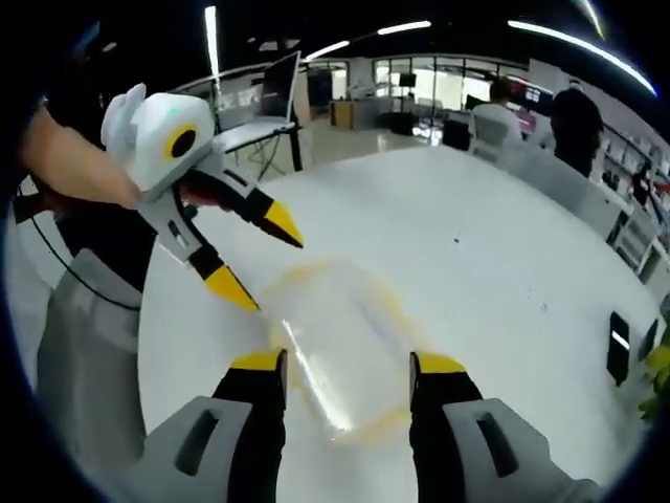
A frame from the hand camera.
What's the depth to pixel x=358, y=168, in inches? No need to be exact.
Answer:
Maybe 25 in.
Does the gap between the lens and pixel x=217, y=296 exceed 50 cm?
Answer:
No.
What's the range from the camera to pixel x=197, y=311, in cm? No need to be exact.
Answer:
Close to 28 cm.
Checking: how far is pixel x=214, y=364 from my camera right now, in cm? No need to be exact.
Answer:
It's roughly 22 cm from the lens.
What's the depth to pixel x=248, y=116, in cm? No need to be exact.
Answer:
Somewhere near 448 cm.
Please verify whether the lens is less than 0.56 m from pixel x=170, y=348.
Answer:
Yes.
